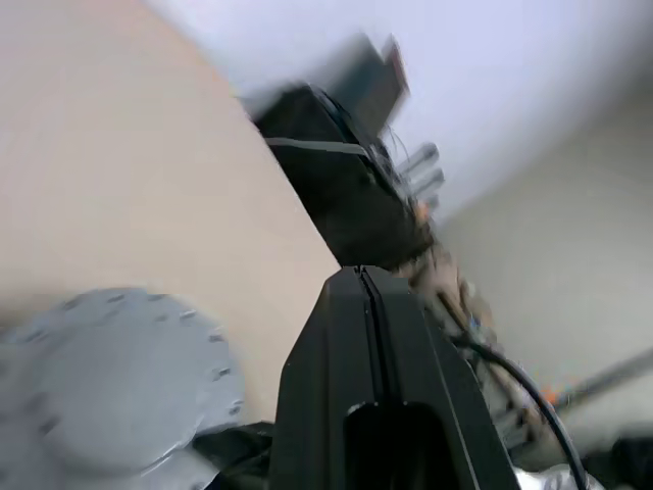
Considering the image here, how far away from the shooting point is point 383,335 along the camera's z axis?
2.58 inches

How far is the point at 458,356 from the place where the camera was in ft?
0.210

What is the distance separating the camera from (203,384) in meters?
0.153

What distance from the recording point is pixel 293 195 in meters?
0.655

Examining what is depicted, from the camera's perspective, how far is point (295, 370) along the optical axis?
63 mm

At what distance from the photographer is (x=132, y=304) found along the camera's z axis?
155 millimetres

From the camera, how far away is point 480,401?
5.9cm

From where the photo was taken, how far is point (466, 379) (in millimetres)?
61

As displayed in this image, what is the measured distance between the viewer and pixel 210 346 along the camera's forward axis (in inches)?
6.60
